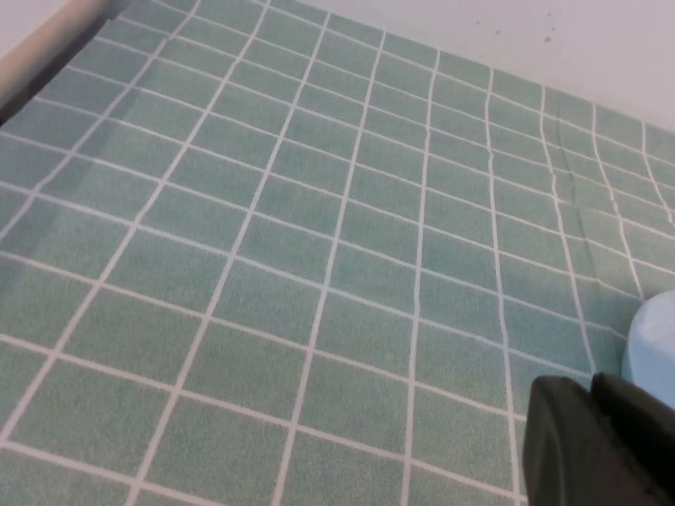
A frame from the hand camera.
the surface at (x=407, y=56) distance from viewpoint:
54 centimeters.
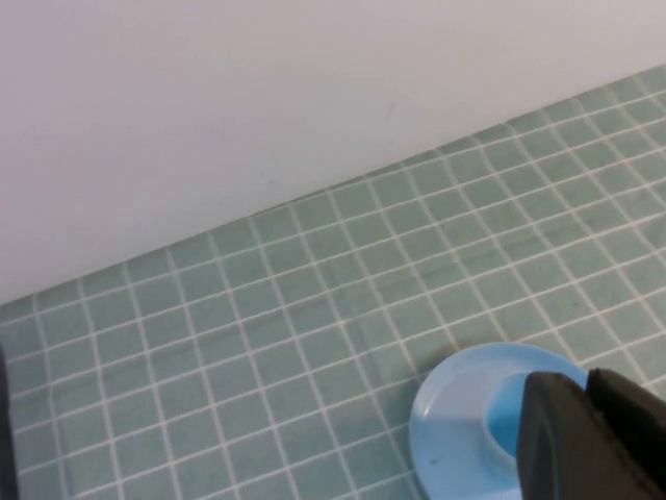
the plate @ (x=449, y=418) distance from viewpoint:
55 centimeters.
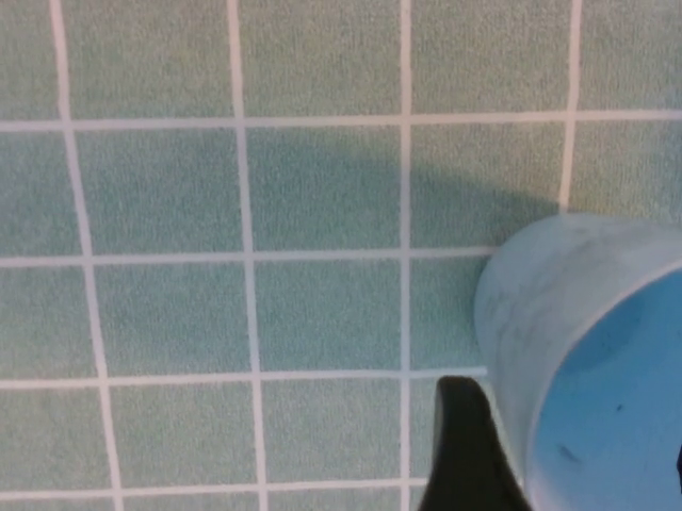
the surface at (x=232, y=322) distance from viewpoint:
20 centimeters.
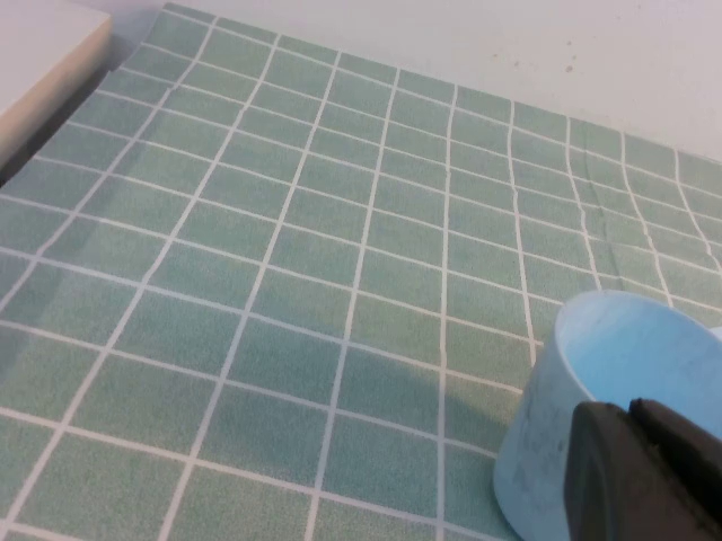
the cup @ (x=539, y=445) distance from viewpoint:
25 centimeters.
